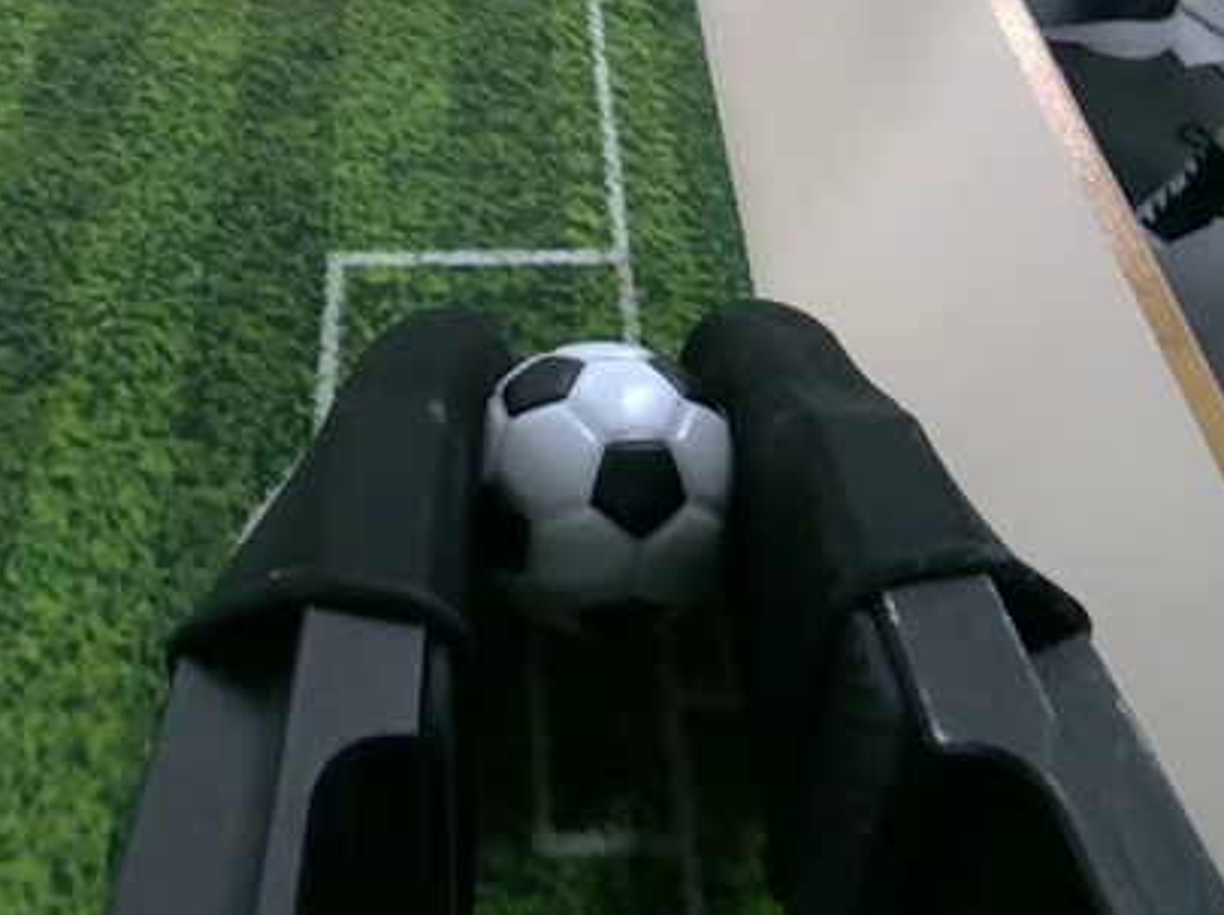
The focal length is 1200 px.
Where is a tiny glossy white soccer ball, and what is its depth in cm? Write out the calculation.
Pixel: (605, 475)
Opposite edges: (605, 345), (605, 629)
Size in the image = 629 - 345 = 284 px
Real size: about 2.0 cm
Depth = focal length * real size / size in the image = 1200 * 2.0 / 284 = 8.5 cm
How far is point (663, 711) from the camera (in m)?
0.09
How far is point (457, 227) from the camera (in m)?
0.13
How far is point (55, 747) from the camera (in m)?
0.09
